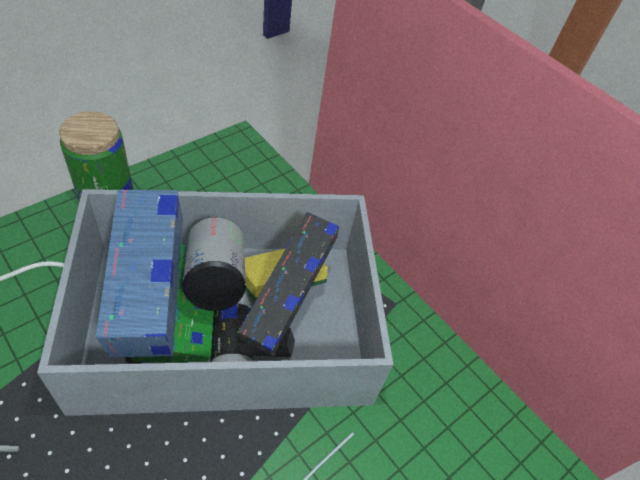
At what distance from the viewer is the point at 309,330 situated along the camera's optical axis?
30.54 inches

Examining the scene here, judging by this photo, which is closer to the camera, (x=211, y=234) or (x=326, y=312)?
(x=211, y=234)

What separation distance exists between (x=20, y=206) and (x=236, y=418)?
168.6 centimetres

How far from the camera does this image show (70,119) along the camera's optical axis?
2.548 feet

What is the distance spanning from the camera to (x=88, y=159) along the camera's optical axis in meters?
0.761

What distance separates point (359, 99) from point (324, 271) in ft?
1.451

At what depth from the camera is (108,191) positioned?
73.6cm

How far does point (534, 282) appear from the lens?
910 millimetres

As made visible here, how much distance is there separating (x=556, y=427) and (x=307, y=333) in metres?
0.564

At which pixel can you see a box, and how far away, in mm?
(288,284), 664 mm

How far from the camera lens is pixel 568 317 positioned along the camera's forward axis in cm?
88.5

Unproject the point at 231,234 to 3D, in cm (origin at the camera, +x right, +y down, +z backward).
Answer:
(-11.2, -0.7, -70.1)

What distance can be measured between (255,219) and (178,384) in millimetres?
267

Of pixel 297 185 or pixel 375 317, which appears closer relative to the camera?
pixel 375 317

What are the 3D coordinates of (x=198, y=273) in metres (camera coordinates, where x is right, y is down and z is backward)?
(-0.140, 0.039, -0.640)

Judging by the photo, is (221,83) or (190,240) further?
(221,83)

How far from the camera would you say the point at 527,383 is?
3.400ft

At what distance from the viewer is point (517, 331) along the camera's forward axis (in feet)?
3.265
